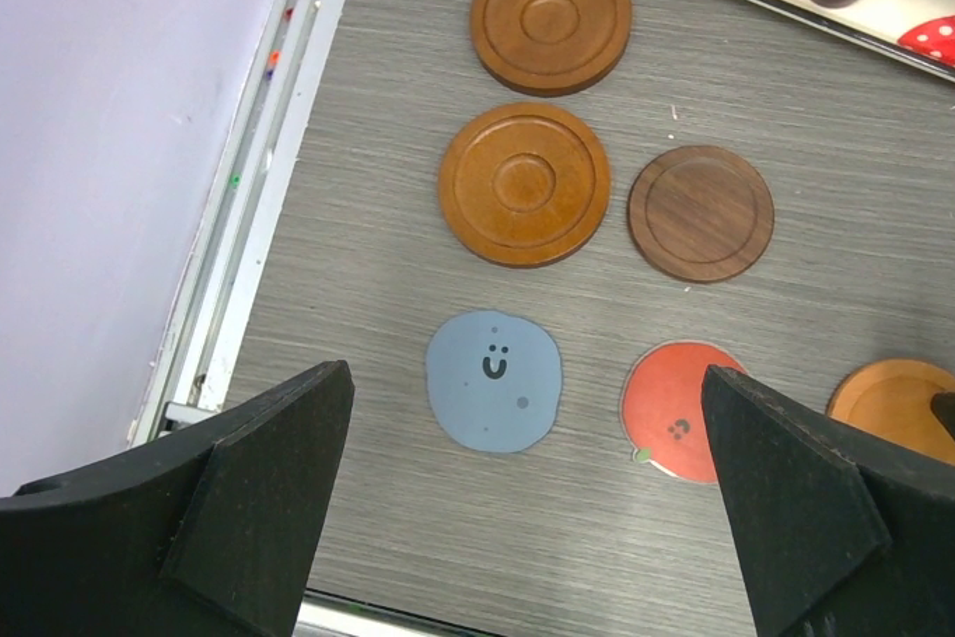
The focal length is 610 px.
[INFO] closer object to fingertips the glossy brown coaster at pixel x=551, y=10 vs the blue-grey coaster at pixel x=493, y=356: the blue-grey coaster
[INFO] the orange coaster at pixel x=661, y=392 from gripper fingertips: 22.4 cm
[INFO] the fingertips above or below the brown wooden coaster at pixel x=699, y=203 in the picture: below
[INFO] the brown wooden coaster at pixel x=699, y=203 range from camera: 37.4 cm
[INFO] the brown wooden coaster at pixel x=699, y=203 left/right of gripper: right
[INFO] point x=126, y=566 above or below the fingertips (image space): below
